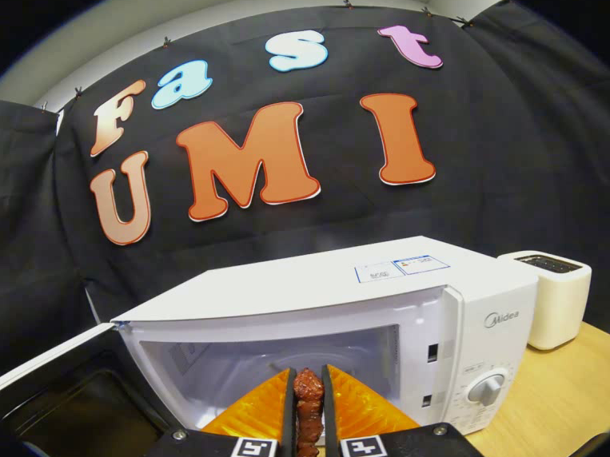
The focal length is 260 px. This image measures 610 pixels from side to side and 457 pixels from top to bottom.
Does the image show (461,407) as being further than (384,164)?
No

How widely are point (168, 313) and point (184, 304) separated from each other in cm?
2.7

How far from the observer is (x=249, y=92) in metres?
0.618

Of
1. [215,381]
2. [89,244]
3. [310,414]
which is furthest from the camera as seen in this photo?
[89,244]

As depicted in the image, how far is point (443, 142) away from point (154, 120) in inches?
33.70

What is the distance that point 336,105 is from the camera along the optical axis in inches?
23.73

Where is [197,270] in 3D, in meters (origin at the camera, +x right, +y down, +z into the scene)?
(-0.302, 0.128, 0.661)

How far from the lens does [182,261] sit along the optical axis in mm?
662

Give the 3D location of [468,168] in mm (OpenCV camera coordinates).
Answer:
(450, -202, 583)

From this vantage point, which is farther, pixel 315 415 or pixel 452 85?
pixel 452 85

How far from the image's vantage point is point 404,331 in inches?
6.97

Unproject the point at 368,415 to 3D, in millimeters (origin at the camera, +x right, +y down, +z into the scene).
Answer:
(25, 79, 69)

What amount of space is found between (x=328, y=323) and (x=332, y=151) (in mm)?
533

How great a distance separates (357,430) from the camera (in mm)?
60

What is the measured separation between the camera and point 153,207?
655 millimetres

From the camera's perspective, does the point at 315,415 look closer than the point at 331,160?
Yes

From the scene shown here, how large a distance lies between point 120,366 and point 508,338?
1.214 feet

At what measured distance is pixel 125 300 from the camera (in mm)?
688

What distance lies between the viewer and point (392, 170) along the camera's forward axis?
60.4 centimetres

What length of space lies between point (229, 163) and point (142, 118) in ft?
1.336

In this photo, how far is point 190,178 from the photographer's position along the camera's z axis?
64.3 centimetres

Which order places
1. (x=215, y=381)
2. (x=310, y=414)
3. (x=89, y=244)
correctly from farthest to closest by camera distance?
(x=89, y=244) → (x=215, y=381) → (x=310, y=414)

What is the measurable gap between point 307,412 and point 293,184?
58.2 cm
